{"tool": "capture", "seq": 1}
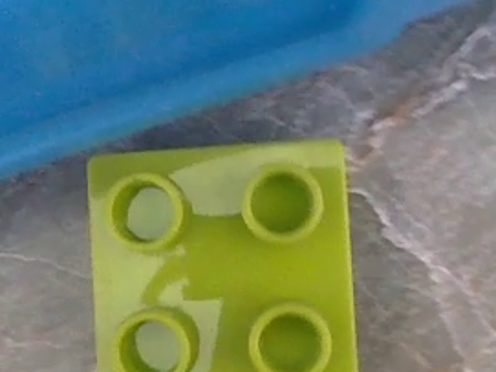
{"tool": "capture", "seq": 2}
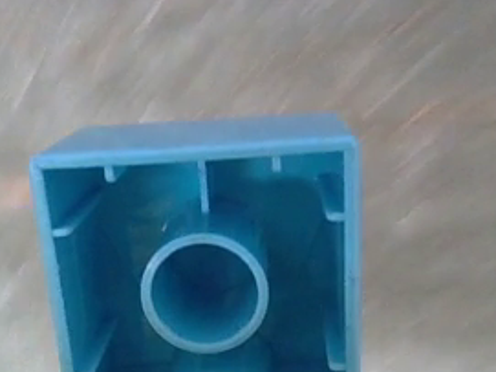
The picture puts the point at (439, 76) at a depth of 19.2 cm.
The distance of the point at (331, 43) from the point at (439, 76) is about 3.0 cm.
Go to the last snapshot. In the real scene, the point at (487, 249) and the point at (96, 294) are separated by 13.3 cm, point to point.
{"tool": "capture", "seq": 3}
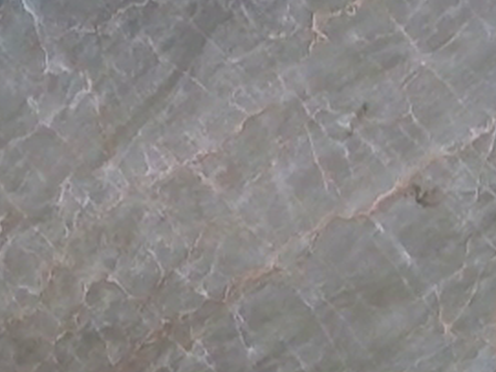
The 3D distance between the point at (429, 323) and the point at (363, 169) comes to 6.3 cm.
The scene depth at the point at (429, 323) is 26.5 cm.
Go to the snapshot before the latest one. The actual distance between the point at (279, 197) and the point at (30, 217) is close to 12.9 cm.
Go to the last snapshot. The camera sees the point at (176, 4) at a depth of 29.8 cm.
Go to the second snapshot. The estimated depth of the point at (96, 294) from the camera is 8.2 cm.
